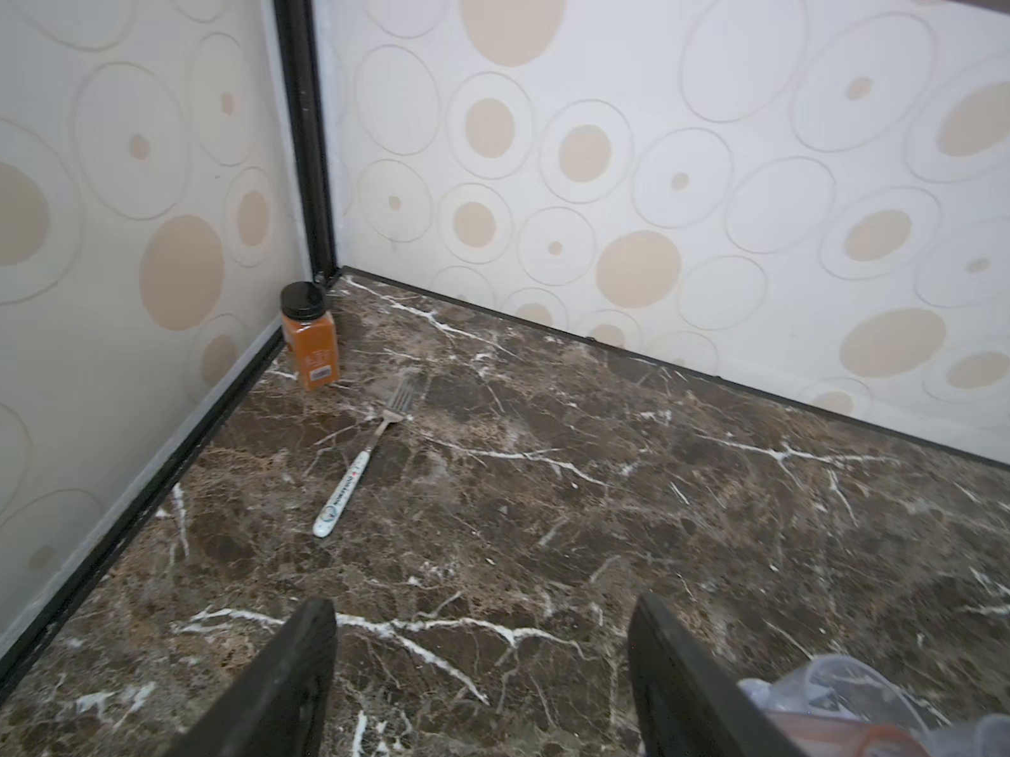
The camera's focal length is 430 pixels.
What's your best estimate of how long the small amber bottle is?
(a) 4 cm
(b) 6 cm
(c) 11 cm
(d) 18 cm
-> (c)
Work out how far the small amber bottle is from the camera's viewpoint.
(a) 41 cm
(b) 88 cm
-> (a)
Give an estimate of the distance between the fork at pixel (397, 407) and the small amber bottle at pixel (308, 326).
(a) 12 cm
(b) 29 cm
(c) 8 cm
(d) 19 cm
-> (a)
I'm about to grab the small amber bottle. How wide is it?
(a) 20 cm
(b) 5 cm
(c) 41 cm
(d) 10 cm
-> (b)
